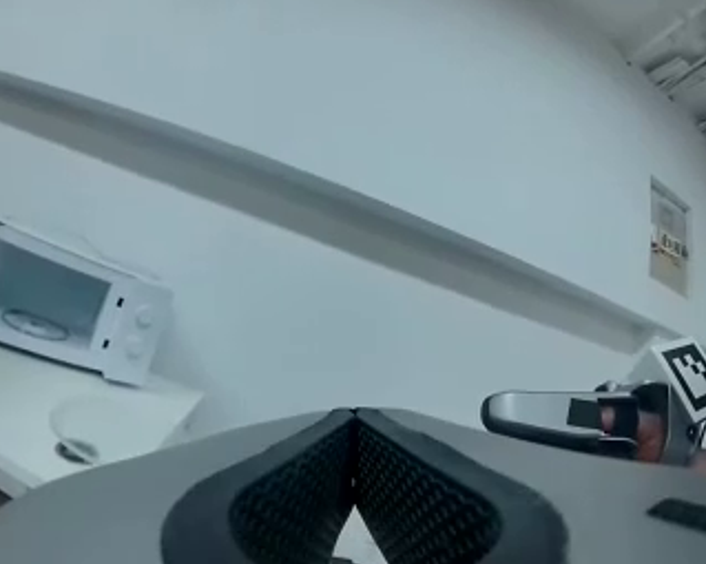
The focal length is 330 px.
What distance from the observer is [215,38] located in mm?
940

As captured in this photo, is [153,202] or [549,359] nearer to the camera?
[153,202]

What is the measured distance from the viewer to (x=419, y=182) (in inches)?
41.53

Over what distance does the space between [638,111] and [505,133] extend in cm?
113.9

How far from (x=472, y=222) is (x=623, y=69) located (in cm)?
163.0

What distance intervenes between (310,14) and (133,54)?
0.666m

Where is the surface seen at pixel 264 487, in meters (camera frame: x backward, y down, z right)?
(-0.070, 0.048, -0.020)

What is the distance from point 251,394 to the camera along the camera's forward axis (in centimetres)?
103.6

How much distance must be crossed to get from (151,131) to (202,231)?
0.411 metres

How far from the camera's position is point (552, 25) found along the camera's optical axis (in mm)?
1311

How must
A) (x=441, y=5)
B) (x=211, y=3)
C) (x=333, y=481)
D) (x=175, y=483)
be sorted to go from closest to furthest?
(x=175, y=483)
(x=333, y=481)
(x=211, y=3)
(x=441, y=5)

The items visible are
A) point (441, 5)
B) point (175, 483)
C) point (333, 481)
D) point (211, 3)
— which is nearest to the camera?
point (175, 483)

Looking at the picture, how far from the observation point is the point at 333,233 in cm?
113.1

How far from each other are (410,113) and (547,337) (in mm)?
1048

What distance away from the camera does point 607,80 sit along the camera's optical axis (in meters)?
1.372

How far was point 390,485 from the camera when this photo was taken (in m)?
0.091

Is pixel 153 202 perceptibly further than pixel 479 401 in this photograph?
No

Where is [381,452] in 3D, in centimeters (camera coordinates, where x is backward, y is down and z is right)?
(-9.6, 5.1, 0.9)

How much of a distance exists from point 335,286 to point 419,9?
47.60 inches

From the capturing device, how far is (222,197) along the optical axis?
106.3cm

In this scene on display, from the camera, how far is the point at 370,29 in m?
1.068

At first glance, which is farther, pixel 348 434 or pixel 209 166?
pixel 209 166

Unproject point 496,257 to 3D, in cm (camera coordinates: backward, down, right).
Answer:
(-117.2, -8.4, 53.1)
